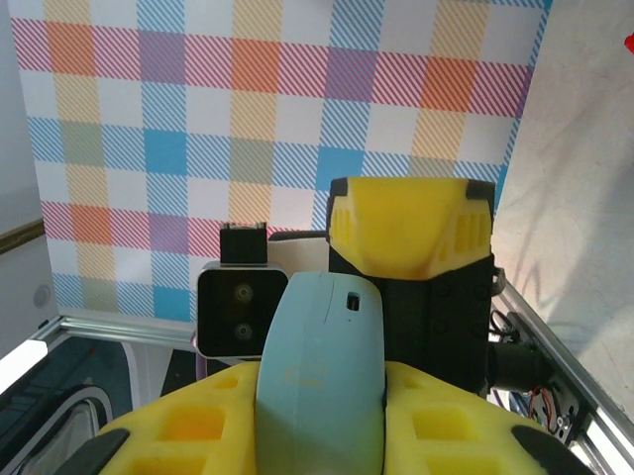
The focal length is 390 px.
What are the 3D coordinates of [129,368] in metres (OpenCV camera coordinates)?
(-1.687, 1.197, 3.562)

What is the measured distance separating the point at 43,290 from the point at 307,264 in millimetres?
2732

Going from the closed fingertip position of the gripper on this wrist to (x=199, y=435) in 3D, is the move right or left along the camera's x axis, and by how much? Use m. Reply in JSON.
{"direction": "left", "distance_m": 0.019}

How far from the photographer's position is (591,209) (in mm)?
446

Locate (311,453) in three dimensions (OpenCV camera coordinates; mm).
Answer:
(0, 41, 74)

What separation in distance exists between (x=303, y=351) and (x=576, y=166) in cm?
53.4

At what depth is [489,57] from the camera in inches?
26.47

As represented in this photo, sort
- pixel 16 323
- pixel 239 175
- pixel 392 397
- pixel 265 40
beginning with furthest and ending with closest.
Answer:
pixel 16 323, pixel 239 175, pixel 265 40, pixel 392 397

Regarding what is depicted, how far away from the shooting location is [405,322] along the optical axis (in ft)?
0.545

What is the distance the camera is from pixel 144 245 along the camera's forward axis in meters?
0.855

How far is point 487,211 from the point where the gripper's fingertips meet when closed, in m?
0.074

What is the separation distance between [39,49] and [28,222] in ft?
5.802

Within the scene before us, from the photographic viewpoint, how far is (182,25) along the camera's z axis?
2.279 feet

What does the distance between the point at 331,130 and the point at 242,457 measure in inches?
28.17

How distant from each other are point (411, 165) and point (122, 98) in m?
0.574

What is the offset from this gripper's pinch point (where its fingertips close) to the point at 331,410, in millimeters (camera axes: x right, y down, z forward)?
(2, -1, -16)

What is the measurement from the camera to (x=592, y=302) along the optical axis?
427 mm

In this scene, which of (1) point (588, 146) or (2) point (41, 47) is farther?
(2) point (41, 47)

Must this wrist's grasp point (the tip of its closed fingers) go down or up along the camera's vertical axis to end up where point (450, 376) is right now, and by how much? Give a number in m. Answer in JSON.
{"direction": "down", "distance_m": 0.024}

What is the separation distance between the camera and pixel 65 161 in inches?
31.62

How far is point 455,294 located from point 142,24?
772 millimetres

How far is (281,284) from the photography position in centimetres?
17.6

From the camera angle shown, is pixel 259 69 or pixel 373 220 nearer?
pixel 373 220

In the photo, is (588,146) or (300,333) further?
(588,146)

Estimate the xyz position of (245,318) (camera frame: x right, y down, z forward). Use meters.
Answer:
(-0.030, 0.036, 0.175)

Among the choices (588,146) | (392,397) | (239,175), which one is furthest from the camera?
(239,175)

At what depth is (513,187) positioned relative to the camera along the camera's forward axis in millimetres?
650
